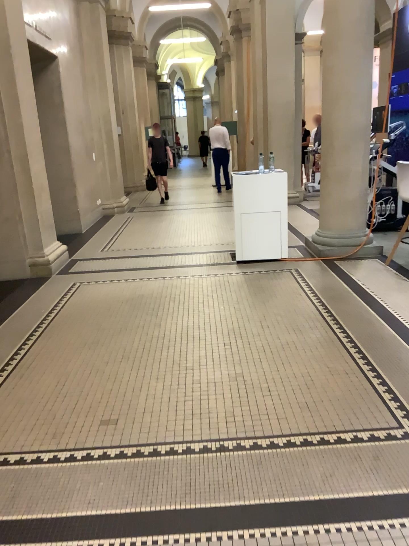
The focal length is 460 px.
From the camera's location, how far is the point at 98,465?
6.86ft

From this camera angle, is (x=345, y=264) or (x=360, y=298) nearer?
(x=360, y=298)

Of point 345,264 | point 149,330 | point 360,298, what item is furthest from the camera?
point 345,264

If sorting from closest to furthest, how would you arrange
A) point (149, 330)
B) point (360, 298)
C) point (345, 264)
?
point (149, 330)
point (360, 298)
point (345, 264)

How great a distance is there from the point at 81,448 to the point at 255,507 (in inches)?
35.6

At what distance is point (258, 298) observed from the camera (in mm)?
4070

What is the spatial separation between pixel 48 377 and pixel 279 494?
169 centimetres

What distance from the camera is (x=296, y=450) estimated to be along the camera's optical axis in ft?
6.93

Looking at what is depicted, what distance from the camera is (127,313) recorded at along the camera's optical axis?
390 centimetres

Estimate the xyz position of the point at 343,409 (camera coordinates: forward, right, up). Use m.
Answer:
(2.40, 0.73, -0.75)

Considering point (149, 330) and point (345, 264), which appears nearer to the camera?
point (149, 330)

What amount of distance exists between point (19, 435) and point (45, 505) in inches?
22.5

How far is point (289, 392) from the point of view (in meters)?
2.58

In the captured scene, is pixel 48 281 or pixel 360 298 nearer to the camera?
pixel 360 298

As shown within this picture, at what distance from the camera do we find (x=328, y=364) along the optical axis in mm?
2854

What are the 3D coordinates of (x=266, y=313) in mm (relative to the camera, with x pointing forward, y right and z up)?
(3723, 513, -380)

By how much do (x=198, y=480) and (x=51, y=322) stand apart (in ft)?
7.46

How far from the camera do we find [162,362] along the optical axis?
3020 millimetres

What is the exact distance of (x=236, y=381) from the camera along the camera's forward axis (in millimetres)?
2725

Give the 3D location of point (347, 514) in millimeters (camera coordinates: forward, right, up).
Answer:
(1742, 550, -945)

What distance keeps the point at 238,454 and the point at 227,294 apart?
86.9 inches

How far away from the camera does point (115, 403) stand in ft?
8.46

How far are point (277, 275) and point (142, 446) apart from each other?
9.17 feet
